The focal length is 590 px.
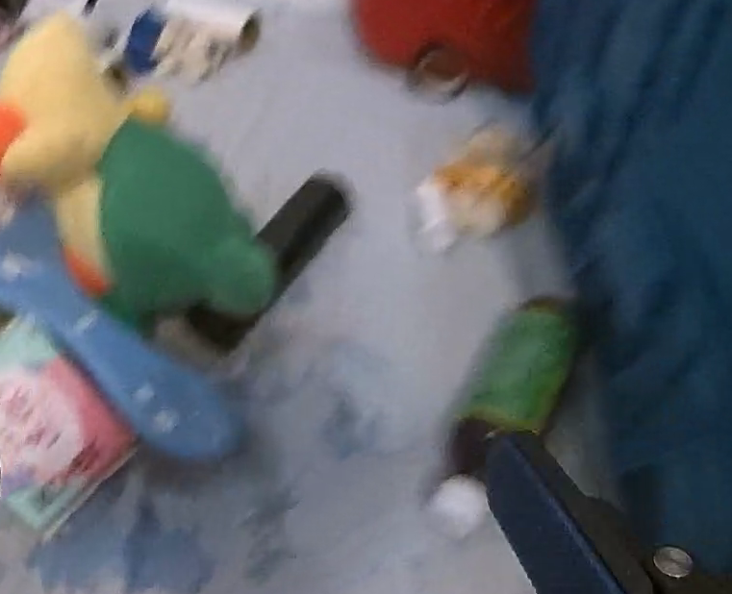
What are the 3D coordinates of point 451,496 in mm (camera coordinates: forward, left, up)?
(280, -45, -97)

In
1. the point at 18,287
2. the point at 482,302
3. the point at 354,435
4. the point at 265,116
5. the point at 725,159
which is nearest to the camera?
the point at 725,159

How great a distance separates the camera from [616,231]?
0.278m

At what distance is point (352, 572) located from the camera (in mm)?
277

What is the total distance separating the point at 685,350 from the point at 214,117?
0.410 metres

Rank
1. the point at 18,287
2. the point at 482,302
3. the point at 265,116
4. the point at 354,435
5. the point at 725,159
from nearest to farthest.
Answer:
1. the point at 725,159
2. the point at 18,287
3. the point at 354,435
4. the point at 482,302
5. the point at 265,116

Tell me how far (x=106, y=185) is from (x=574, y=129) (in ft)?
0.855

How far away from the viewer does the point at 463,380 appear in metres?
0.358

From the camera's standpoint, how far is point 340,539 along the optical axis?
28.6cm

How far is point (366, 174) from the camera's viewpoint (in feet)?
1.514

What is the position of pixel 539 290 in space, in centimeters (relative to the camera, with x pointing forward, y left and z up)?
(41.1, -12.4, 0.3)

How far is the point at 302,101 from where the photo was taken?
51.3 centimetres

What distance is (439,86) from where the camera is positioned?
0.542 m

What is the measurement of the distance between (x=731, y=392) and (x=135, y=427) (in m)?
0.249

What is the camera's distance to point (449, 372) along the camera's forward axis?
0.359m

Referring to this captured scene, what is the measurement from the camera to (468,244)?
1.409 ft

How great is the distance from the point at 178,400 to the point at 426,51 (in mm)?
403

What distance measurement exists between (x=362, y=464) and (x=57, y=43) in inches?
10.84

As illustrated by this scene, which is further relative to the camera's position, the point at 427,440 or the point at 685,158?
the point at 427,440

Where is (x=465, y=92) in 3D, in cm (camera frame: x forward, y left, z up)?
(55.6, -10.3, 19.7)

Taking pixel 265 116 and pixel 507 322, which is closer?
pixel 507 322

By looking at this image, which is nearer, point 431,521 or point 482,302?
point 431,521

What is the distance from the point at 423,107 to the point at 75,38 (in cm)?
34.2
